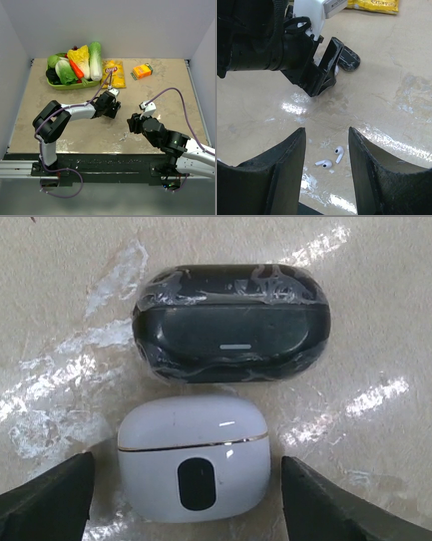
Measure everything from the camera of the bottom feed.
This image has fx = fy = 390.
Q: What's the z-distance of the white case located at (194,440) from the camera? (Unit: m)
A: 0.127 m.
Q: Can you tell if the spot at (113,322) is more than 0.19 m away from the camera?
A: No.
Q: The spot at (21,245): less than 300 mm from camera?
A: Yes.
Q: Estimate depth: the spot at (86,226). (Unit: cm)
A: 14.2 cm.
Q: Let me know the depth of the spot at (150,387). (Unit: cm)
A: 14.8 cm.
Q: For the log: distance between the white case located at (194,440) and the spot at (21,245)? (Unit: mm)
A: 95 mm.
